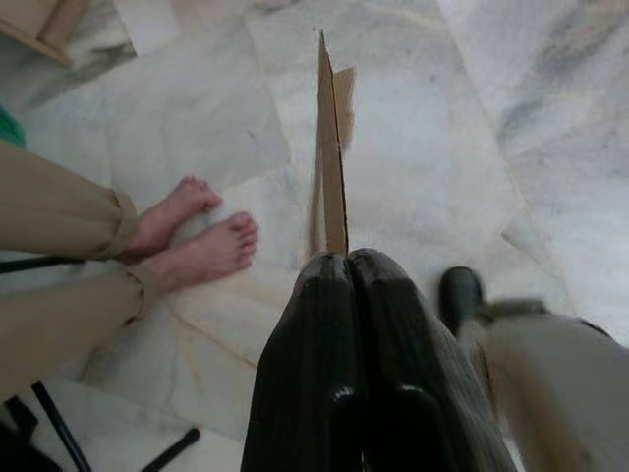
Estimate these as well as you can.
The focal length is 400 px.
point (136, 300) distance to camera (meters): 0.595
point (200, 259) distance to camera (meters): 0.699
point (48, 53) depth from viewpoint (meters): 0.836
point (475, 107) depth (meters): 0.648
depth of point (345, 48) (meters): 0.715
